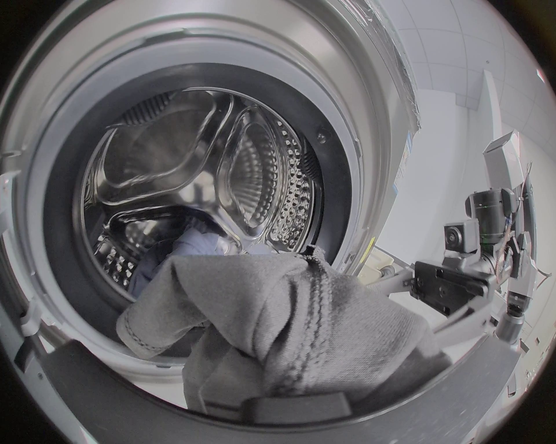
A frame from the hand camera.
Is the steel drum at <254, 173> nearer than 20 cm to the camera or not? no
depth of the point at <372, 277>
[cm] about 53 cm
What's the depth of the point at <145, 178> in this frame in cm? about 25 cm
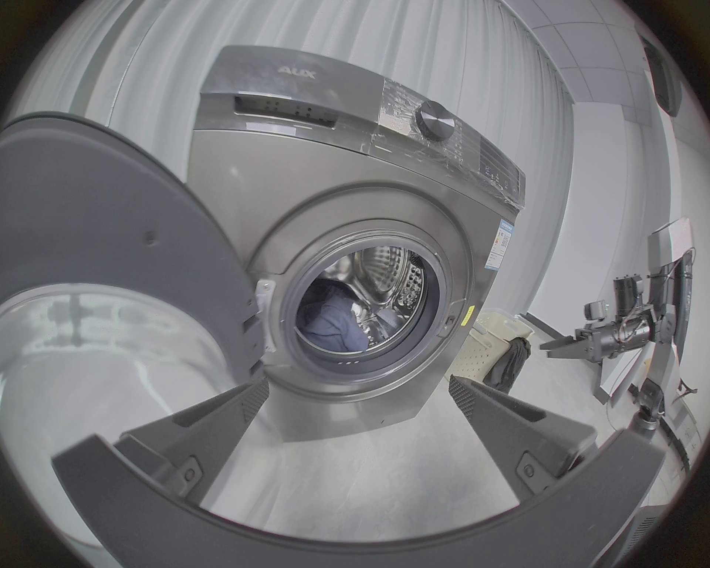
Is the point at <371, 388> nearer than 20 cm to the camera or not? no
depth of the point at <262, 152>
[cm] about 18 cm
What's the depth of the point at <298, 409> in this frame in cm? about 38 cm
